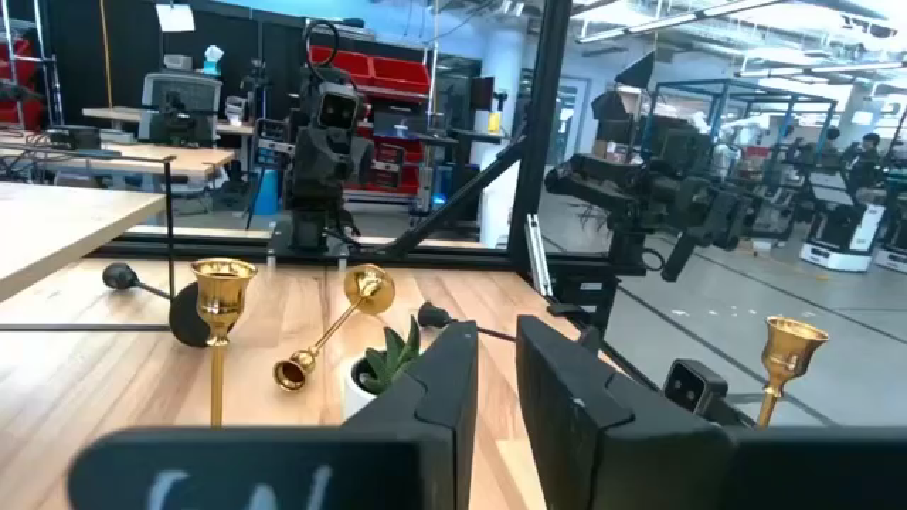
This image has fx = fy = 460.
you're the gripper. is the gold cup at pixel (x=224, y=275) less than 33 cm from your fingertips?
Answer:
yes
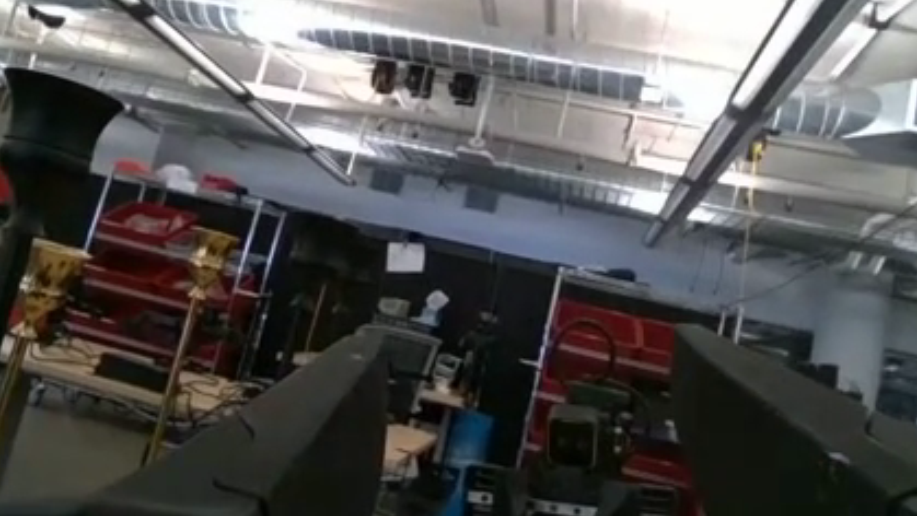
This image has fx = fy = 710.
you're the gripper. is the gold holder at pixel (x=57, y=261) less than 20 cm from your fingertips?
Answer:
no
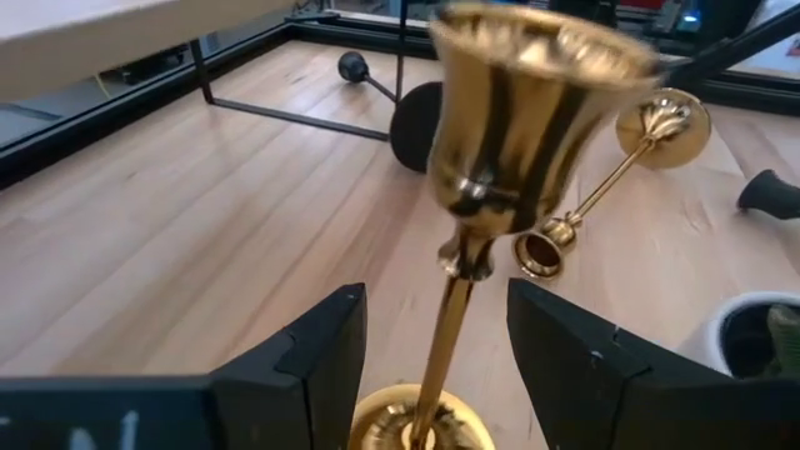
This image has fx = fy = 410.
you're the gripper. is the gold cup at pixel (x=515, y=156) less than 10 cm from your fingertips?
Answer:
yes
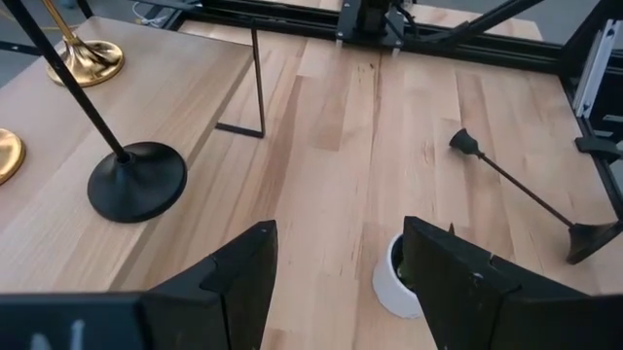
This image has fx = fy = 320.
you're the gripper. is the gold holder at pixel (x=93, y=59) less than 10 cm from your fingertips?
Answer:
no
